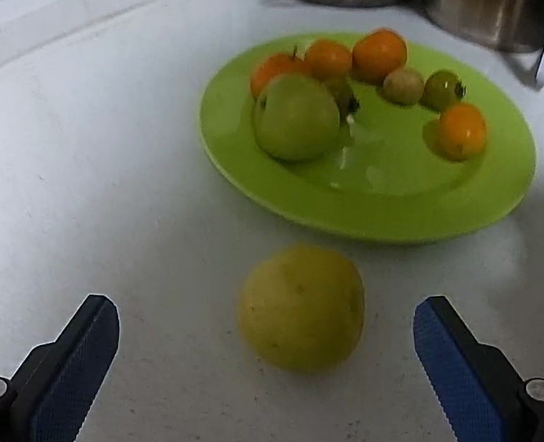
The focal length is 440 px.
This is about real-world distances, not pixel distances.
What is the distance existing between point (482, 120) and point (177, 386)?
22.5 cm

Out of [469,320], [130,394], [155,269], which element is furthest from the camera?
[155,269]

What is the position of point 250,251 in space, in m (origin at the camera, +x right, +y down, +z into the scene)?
(-0.011, 0.015, 0.218)

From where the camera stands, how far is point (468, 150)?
0.241 m

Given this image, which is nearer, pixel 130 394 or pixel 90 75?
pixel 130 394

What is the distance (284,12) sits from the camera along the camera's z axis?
0.422m

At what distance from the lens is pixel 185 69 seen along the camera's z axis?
34.0 cm

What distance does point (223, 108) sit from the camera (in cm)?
27.0

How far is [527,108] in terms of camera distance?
1.019 feet

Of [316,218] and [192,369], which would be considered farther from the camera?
[316,218]

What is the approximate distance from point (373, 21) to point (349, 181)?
25.9 cm

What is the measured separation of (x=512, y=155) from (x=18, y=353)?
0.296m

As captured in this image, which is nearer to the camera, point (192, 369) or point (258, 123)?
point (192, 369)

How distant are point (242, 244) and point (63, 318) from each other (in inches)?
3.80

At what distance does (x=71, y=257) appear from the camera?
0.699 ft

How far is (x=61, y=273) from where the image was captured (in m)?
0.206

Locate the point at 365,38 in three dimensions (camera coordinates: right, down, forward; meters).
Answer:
(0.069, -0.132, 0.296)

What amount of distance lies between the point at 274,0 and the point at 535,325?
41.9 centimetres

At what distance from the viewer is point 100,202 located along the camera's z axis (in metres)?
0.239

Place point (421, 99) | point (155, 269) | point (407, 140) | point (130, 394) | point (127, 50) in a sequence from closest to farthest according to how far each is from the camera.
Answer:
1. point (130, 394)
2. point (155, 269)
3. point (407, 140)
4. point (421, 99)
5. point (127, 50)

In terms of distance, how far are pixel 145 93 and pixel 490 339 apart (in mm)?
284

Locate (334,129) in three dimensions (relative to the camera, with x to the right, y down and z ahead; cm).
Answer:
(3.5, -5.1, 24.1)

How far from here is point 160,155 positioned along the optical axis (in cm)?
26.7
